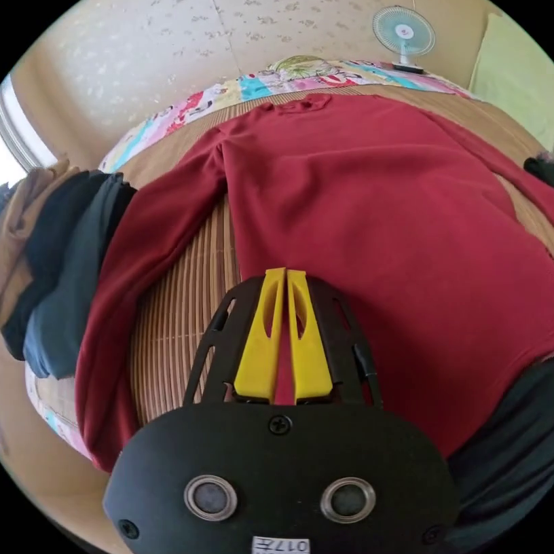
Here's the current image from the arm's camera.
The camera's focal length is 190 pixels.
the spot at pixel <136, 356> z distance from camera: 0.189 m
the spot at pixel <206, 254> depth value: 0.221 m
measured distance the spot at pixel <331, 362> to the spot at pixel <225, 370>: 0.042 m
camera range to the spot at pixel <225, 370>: 0.068 m
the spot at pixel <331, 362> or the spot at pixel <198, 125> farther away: The spot at pixel <198, 125>
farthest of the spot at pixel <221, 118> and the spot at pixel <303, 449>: The spot at pixel <221, 118>
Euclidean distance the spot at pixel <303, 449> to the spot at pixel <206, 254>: 0.216 m
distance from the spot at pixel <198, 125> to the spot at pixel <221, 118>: 0.098 m
